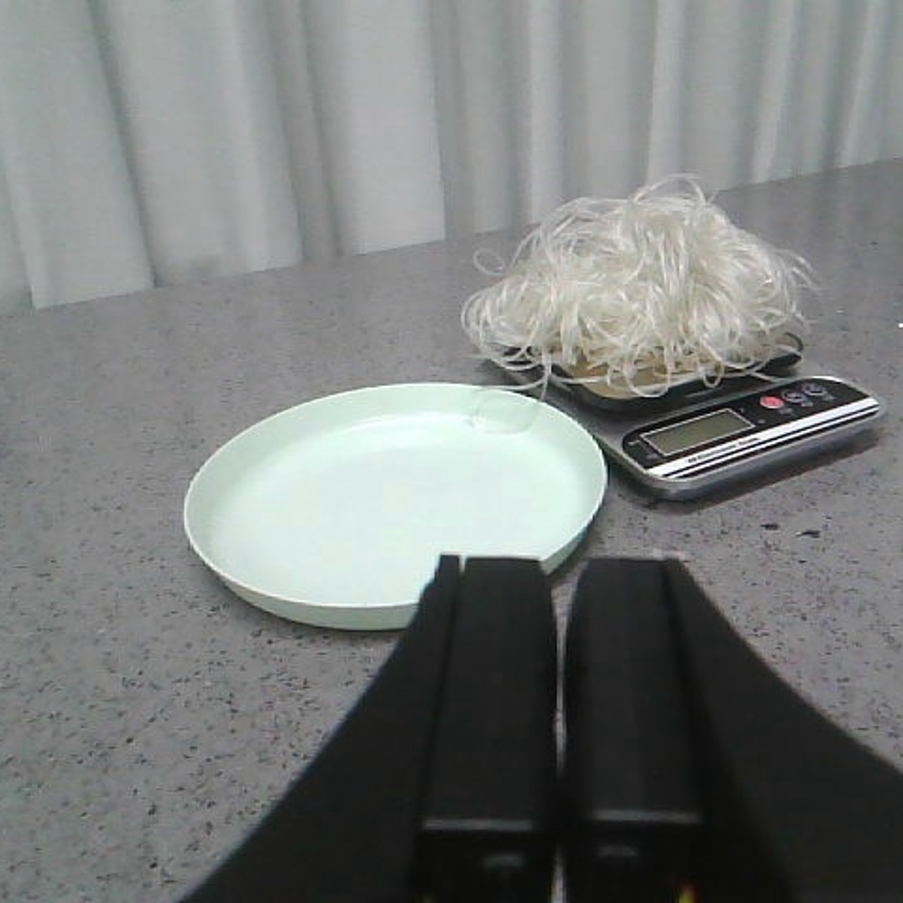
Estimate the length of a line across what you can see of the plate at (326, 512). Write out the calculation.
Real size ~ 17.8 cm
Edge pixels: (211, 568), (582, 427)
Size in pixels = sqrt((582 - 211)**2 + (568 - 427)**2) = 397 px
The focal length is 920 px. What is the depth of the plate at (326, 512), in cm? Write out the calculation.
Distance from the camera = focal length * real size / size in pixels = 920 * 17.8 / 397 = 41.2 cm
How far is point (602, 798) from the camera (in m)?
0.077
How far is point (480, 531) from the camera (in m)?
0.403
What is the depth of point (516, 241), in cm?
80.2
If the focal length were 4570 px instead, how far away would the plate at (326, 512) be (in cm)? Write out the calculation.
Distance from the camera = focal length * real size / size in pixels = 4570 * 17.8 / 397 = 204.9 cm
